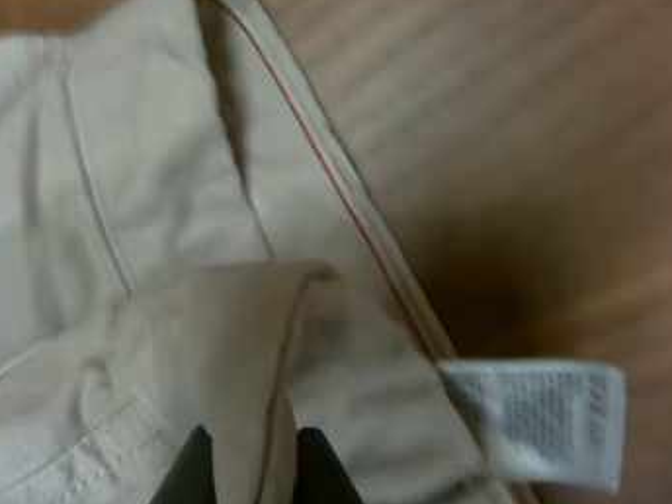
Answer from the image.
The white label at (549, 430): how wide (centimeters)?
4.1 cm
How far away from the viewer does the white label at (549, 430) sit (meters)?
0.166 m
